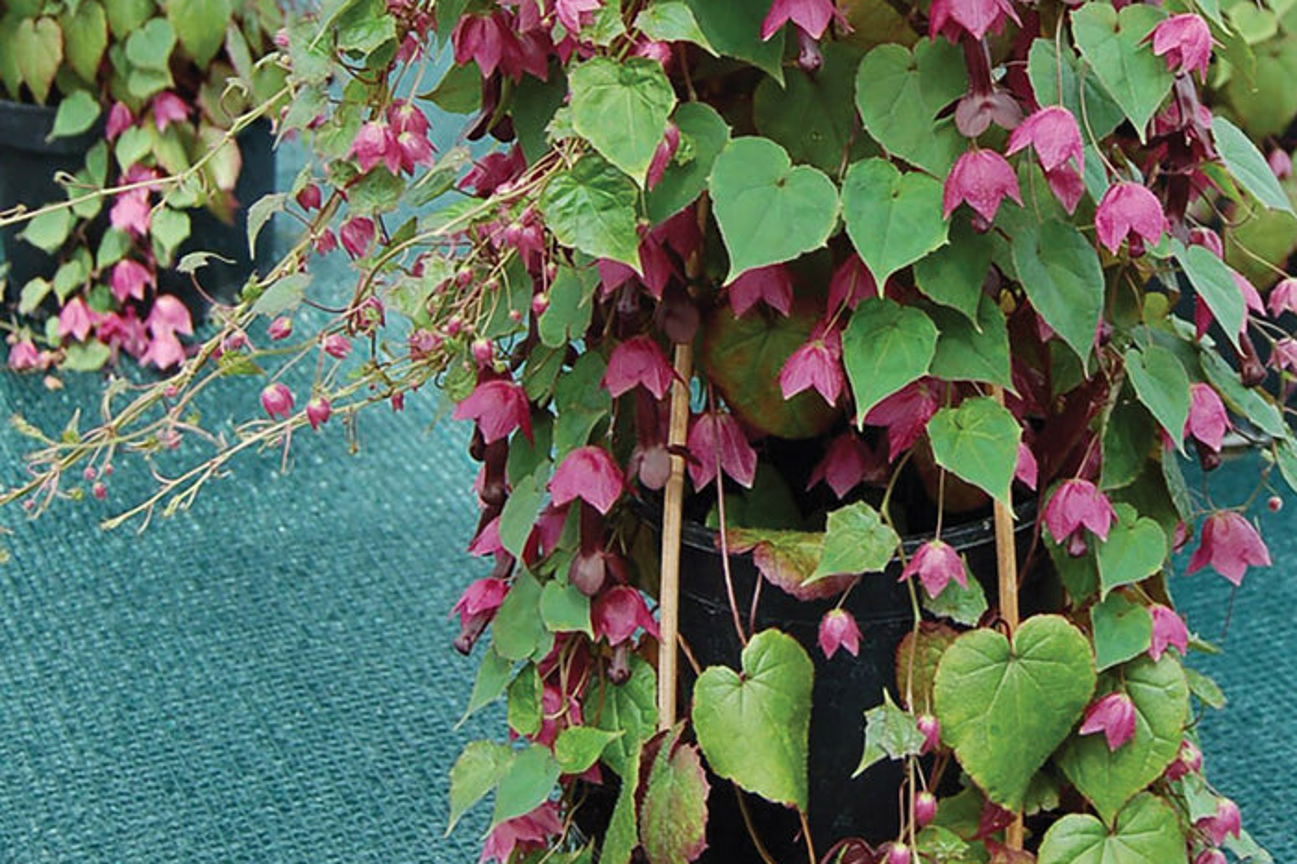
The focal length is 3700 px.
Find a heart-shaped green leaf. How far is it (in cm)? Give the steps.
Pixel: (1012, 702)
Opposite edges: (974, 777), (1059, 613)
Size in pixels = sqrt((1059 - 974)**2 + (777 - 613)**2) = 185 px
True size ~ 6.7 cm
Distance from the camera = focal length * true size / size in pixels = 3700 * 6.7 / 185 = 134.0 cm
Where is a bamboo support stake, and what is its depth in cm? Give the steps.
Pixel: (674, 543)
Opposite edges: (665, 729), (683, 343)
Size in pixels = sqrt((683 - 665)**2 + (729 - 343)**2) = 386 px
True size ~ 14.4 cm
Distance from the camera = focal length * true size / size in pixels = 3700 * 14.4 / 386 = 138.0 cm
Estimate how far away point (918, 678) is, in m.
1.361
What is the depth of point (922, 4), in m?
1.358
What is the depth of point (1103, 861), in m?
1.361
